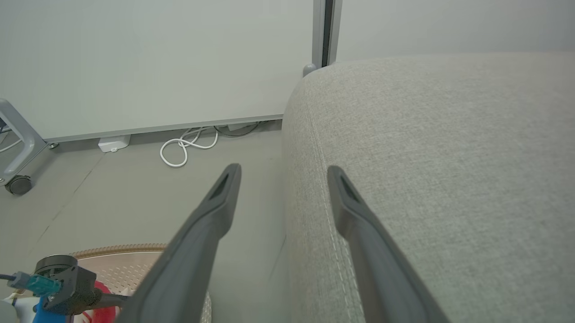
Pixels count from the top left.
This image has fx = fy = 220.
please estimate depth for the point at (463,173)
Use centimetres. Answer: 15.4
quick q: the small white box seen at (114,143) under 36 centimetres from the cam? Reply YES or NO. Answer: NO
I'd like the distance from the camera to the point at (95,82). Use centimetres. Answer: 61.4
How far away does the point at (413,146) sit from the point where this was shot? Use centimetres. Answer: 18.2
Which of the point at (371,150) and the point at (482,272) is at the greater distance from the camera? Answer: point at (371,150)
What's the z-distance of the point at (75,76) from the camera? Use centimetres. Answer: 59.3
Estimate the real-world distance between the point at (529,179) and the small white box seen at (114,143). Use centimetres. Answer: 100.3
The point at (529,179) is how far from the camera? Use centimetres. Answer: 14.1
